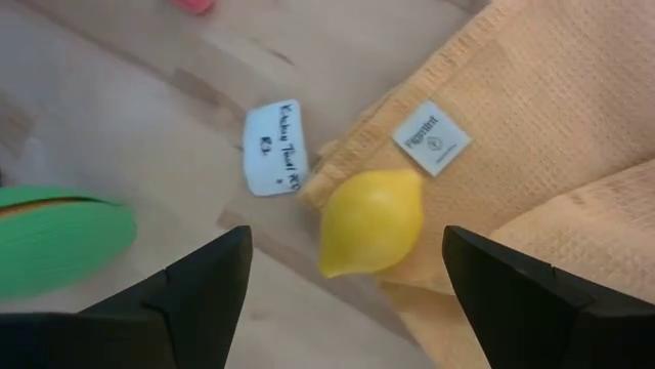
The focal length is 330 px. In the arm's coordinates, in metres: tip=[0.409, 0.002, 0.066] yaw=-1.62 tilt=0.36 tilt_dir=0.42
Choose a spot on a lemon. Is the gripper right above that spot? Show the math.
Lemon: pixel (372, 221)
Going straight down, the gripper lands at: (363, 222)
Error right in the image ≈ 0.004 m
Error up in the image ≈ 0.001 m
Image right, in the arm's axes = (cos(yaw), sin(yaw)) = (cos(-1.62), sin(-1.62)) = (-0.049, -0.999)
Image up, in the arm's axes = (-sin(yaw), cos(yaw)) = (0.999, -0.049)
Move = error right * image right + error up * image up = 0.004 * (-0.049, -0.999) + 0.001 * (0.999, -0.049) = (0.001, -0.004) m
New position = tip + move = (0.409, 0.002) + (0.001, -0.004) = (0.410, -0.002) m
Distance to move = sqrt(0.001^2 + (-0.004)^2) = 0.004 m
Lined up (within 0.02 m)? 0.004 < 0.02, so yes
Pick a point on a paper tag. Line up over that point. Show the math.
Paper tag: pixel (428, 136)
Going straight down, the gripper lands at: (363, 222)
Error right in the image ≈ 0.030 m
Error up in the image ≈ 0.040 m
Image right, in the arm's axes = (cos(yaw), sin(yaw)) = (cos(-1.62), sin(-1.62)) = (-0.049, -0.999)
Image up, in the arm's axes = (-sin(yaw), cos(yaw)) = (0.999, -0.049)
Move = error right * image right + error up * image up = 0.030 * (-0.049, -0.999) + 0.040 * (0.999, -0.049) = (0.038, -0.032) m
New position = tip + move = (0.409, 0.002) + (0.038, -0.032) = (0.447, -0.030) m
Distance to move = sqrt(0.038^2 + (-0.032)^2) = 0.050 m
Lined up before the move (within 0.02 m)? 0.050 >= 0.02, so no
